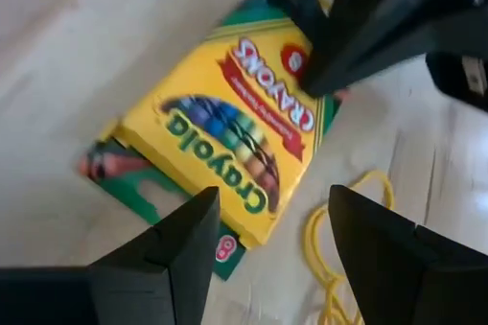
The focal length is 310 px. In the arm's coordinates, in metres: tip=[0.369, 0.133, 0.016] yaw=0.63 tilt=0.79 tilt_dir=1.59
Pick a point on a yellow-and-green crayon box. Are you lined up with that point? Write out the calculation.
Yellow-and-green crayon box: pixel (225, 137)
Where the gripper would land if lowered straight down: (257, 208)
Gap right in the picture ≈ -0.016 m
Gap up in the picture ≈ 0.026 m
Picture right, in the arm's axes = (cos(yaw), sin(yaw)) = (cos(0.63), sin(0.63)) = (0.808, 0.589)
Picture up, in the arm's axes = (-sin(yaw), cos(yaw)) = (-0.589, 0.808)
Move = gap right × picture right + gap up × picture up = -0.016 × (0.808, 0.589) + 0.026 × (-0.589, 0.808) = (-0.028, 0.012) m
New position = tip + move = (0.369, 0.133) + (-0.028, 0.012) = (0.341, 0.145) m
Length of the move = √((-0.028)² + 0.012²) = 0.030 m
Lined up (within 0.02 m)? 0.030 ≥ 0.02, so no
